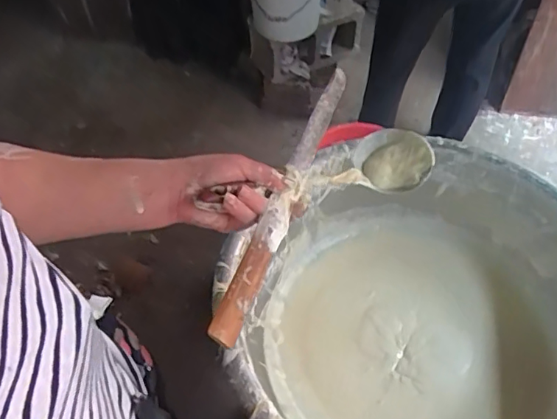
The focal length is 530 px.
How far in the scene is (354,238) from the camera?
0.981 meters

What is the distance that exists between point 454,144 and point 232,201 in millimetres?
539

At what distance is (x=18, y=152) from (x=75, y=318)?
0.653 ft

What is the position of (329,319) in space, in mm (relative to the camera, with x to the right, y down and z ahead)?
(88, 189, 904)

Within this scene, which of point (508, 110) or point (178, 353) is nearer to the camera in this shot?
point (178, 353)

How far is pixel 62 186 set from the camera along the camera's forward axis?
46.0 centimetres

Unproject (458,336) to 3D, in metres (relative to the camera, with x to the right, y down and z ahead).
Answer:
(0.303, 0.212, 0.884)

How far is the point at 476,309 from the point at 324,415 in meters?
0.335

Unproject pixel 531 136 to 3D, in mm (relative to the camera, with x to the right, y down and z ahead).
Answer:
(915, -265, 1901)

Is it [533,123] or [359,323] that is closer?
[359,323]

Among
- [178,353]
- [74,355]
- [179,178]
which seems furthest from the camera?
[178,353]

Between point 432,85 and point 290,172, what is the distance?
5.315 feet

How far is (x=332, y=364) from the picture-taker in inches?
33.48

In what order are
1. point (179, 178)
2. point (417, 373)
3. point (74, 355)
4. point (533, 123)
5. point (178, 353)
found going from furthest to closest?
point (533, 123) → point (178, 353) → point (417, 373) → point (179, 178) → point (74, 355)

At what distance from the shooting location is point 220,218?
1.580 ft

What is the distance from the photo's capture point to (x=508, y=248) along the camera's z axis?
36.09 inches

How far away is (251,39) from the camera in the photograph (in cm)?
184.6

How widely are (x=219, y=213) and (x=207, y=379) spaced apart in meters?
1.037

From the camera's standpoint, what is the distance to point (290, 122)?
1.913 metres

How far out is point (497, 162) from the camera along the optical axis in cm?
86.7

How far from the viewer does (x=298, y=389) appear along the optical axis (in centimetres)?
81.8

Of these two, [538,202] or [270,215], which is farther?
[538,202]

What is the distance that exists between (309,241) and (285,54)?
1073 mm
